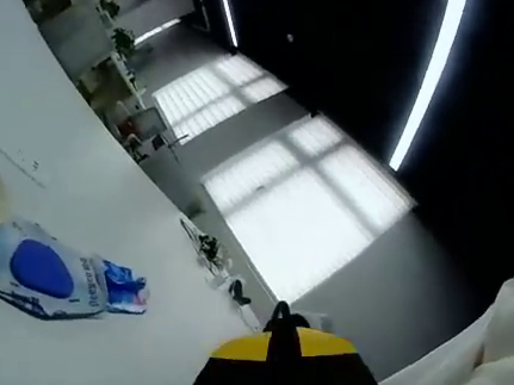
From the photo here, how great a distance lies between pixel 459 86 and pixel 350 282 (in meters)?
2.033

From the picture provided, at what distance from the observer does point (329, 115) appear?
3082mm

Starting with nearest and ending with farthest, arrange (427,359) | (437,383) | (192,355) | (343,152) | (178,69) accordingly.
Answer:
(437,383) → (427,359) → (192,355) → (343,152) → (178,69)

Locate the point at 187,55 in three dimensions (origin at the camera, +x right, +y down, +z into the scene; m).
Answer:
(-1.497, -2.878, 4.579)

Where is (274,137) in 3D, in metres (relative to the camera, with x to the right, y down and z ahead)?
(0.209, -0.673, 3.030)

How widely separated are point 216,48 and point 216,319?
5.096m

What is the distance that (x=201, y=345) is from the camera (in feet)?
1.838

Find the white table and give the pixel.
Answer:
(14, 378)

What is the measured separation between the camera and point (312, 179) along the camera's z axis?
2.676m

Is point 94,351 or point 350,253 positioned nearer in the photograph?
point 94,351

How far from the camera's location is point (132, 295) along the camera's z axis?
42.0 cm

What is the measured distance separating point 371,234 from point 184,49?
5173 mm

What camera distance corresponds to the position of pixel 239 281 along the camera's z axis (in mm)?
1466

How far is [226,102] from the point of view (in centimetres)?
356.9

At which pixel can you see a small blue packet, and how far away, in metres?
(124,291), 0.396 metres

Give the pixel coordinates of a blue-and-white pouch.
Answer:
(41, 272)

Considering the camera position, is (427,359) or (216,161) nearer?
(427,359)

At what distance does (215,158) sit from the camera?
301.7cm

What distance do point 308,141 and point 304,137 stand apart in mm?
72

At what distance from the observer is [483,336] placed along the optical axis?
17.2 centimetres
